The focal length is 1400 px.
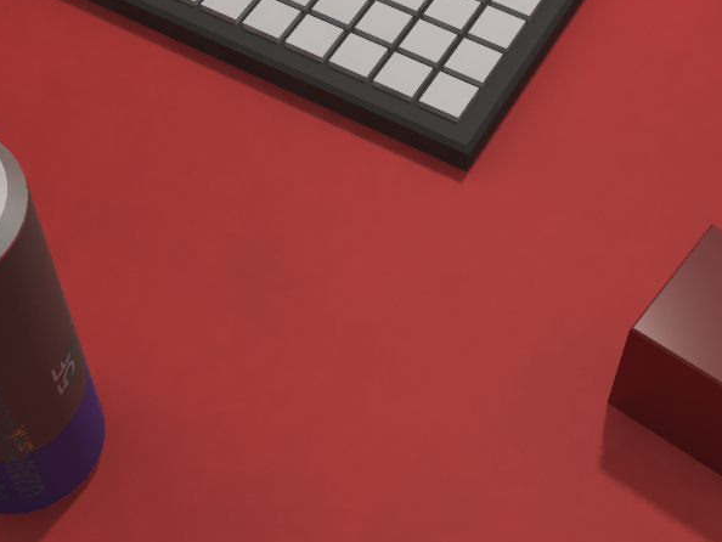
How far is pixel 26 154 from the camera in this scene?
1.686 feet

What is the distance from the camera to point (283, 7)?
1.740ft

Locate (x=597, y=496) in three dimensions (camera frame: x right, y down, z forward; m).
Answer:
(0.074, 0.070, 0.440)

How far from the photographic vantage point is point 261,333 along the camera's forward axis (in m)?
0.473

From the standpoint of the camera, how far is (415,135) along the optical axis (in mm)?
506

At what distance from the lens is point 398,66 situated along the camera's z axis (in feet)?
1.688

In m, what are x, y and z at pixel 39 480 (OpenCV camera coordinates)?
(-0.096, 0.062, 0.419)

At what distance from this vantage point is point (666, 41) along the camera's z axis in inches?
21.38

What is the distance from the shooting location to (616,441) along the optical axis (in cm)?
45.1

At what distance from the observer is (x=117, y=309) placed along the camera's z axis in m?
0.478

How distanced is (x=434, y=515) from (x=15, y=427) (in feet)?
0.433

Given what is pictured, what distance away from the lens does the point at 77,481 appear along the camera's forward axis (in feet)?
1.425

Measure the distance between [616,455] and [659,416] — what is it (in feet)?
0.062

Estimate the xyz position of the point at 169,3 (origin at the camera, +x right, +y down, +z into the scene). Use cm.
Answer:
(-7.4, -10.3, 53.6)
